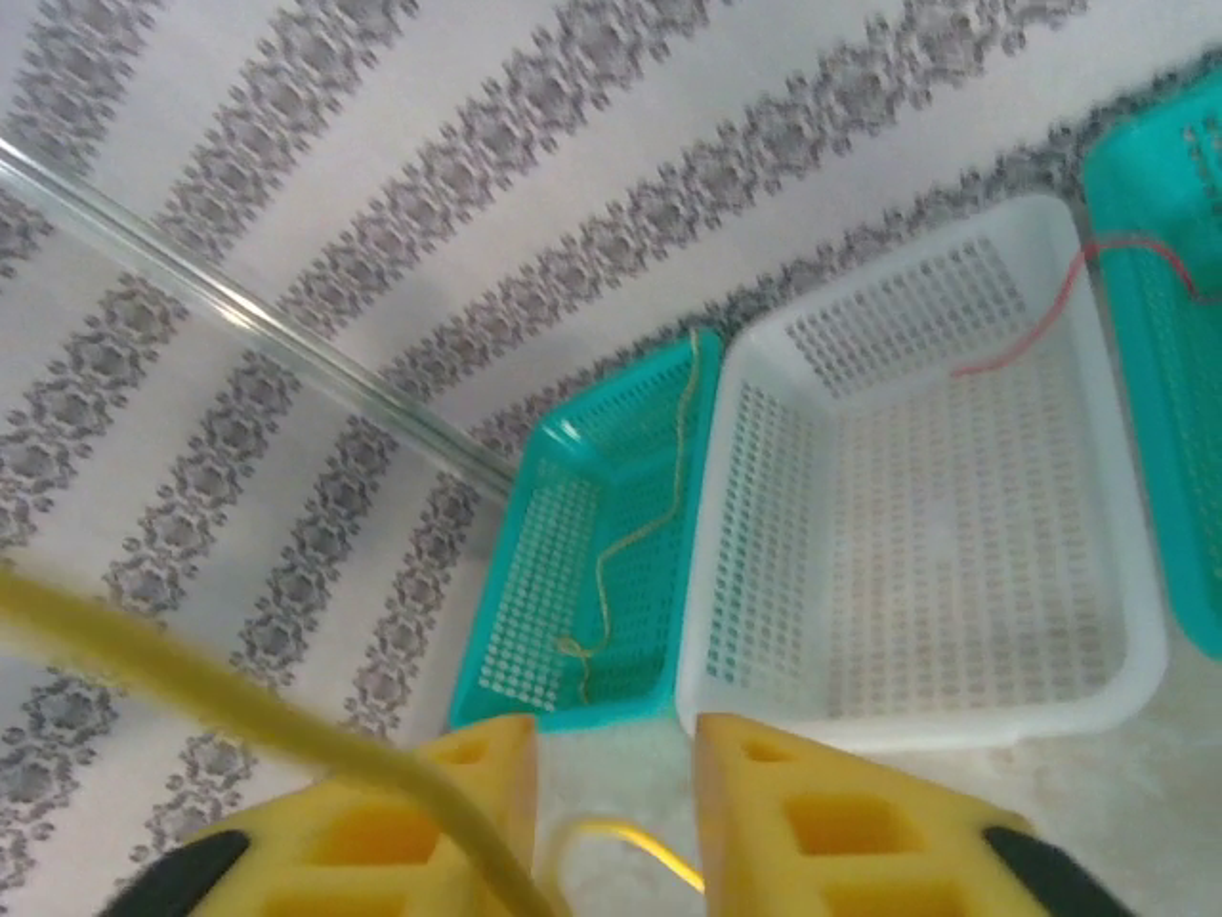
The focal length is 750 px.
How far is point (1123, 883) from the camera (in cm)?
35.4
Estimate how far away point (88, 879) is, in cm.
62.5
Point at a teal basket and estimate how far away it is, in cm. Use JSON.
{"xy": [596, 476], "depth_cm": 83.3}
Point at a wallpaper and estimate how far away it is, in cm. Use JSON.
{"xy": [499, 195], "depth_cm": 64.5}
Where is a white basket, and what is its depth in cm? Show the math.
Position in the image: (923, 562)
Endpoints: (701, 514), (1128, 454)
Apparent span = √((1128 − 701)² + (514 − 454)²) = 431 px
Physical span ≈ 26.7 cm
Depth = focal length × physical span ÷ apparent span = 750 × 26.7 ÷ 431 = 46.5 cm
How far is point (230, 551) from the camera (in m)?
0.769
